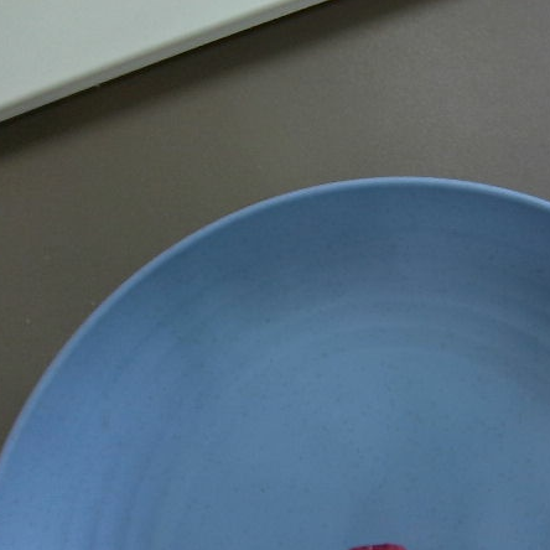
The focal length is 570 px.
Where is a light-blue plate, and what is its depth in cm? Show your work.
Position in the image: (449, 369)
Endpoints: (360, 181), (360, 543)
Size in the image = 543 - 181 = 362 px
Actual size ≈ 10.7 cm
Distance = focal length * actual size / size in the image = 570 * 10.7 / 362 = 16.8 cm
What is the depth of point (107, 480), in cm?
17.0
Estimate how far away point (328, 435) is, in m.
0.179
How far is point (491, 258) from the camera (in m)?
0.177
